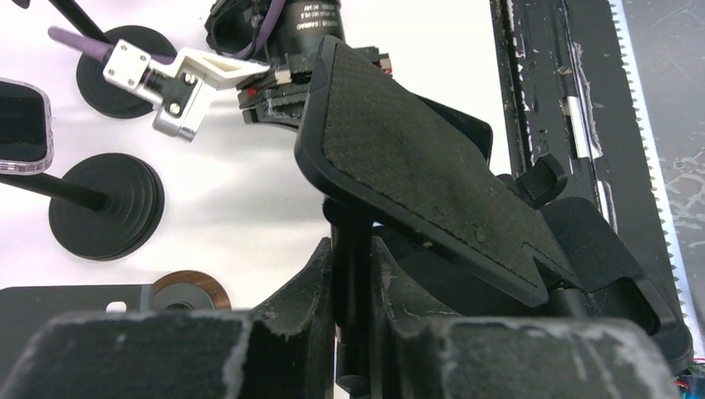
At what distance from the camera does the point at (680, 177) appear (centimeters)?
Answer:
35 cm.
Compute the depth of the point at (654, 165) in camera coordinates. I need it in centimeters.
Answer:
About 36 cm from the camera.
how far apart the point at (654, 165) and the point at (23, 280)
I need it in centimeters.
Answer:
Close to 64 cm.
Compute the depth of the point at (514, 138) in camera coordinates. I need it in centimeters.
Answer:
The point at (514, 138) sits about 38 cm away.
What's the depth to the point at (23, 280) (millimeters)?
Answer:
I'd say 358 mm.
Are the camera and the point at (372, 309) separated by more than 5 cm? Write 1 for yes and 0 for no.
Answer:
1
